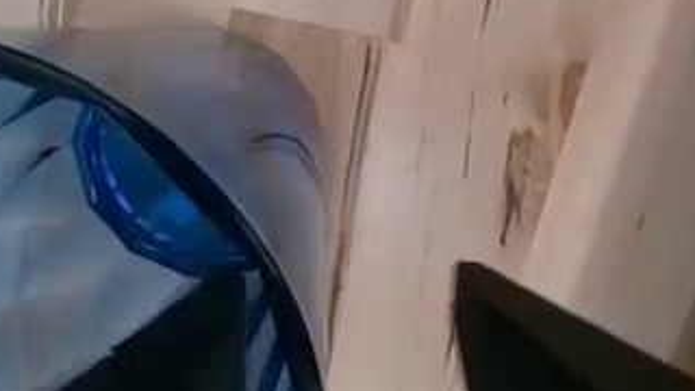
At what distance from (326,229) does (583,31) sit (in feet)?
0.261

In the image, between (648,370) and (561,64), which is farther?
(561,64)

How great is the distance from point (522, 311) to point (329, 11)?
0.349 feet

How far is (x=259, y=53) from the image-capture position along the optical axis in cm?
17.5

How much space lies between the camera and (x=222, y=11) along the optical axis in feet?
0.571

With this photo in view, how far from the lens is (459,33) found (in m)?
0.172

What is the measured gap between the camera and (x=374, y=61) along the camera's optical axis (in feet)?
0.577

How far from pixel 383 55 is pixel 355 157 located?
0.027 m

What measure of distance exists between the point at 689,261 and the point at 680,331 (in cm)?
2.0

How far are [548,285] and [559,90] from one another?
0.171 feet

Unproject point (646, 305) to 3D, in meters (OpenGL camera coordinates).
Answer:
(0.078, -0.029, -0.191)

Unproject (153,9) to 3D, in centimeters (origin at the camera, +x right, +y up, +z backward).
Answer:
(-5.0, 4.8, -17.5)

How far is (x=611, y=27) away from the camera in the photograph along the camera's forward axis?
169 millimetres

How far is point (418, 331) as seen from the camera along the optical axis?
199 mm

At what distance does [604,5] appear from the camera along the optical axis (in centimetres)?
16.8

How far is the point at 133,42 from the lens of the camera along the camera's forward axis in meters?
0.174

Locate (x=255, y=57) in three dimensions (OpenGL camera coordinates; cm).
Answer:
(-2.3, 3.5, -17.4)

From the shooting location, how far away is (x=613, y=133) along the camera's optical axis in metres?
0.178

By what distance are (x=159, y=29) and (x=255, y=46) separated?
25mm

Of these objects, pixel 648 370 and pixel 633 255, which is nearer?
pixel 648 370

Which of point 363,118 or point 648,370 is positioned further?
point 363,118
